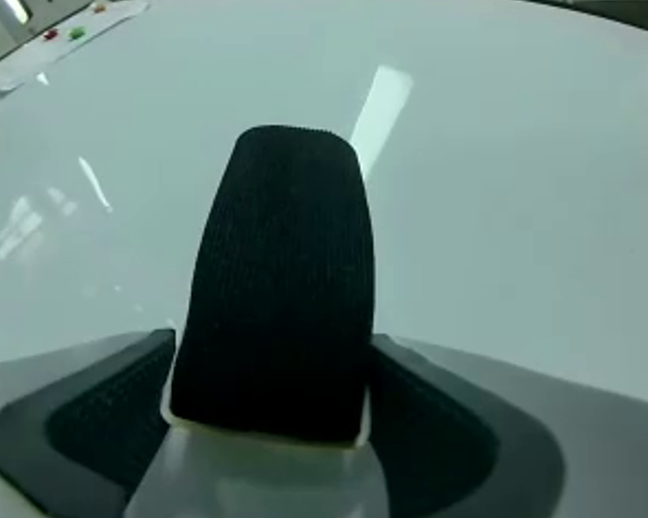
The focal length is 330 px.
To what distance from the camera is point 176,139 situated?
0.192 m

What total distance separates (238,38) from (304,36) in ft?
0.230

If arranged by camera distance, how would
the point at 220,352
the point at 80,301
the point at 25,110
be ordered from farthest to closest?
the point at 25,110 → the point at 80,301 → the point at 220,352

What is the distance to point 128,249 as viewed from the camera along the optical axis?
152 mm

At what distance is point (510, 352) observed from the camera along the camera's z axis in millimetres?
123

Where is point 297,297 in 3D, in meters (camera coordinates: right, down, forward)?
(-0.008, 0.011, 0.100)

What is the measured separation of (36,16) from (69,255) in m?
4.017

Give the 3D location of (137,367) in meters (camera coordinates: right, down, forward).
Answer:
(-0.047, 0.031, 0.080)

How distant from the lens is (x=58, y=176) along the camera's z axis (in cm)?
18.1

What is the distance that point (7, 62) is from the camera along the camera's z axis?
0.323 metres

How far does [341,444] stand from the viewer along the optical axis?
95 mm

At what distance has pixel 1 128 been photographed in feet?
0.729

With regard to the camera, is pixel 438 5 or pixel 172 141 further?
pixel 438 5

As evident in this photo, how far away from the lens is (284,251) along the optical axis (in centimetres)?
10.1

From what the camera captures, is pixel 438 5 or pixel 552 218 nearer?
pixel 552 218

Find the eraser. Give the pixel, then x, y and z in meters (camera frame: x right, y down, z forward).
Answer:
(275,277), at (-0.014, 0.006, 0.100)

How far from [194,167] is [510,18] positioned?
34.1cm

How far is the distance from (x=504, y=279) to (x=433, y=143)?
3.33 inches
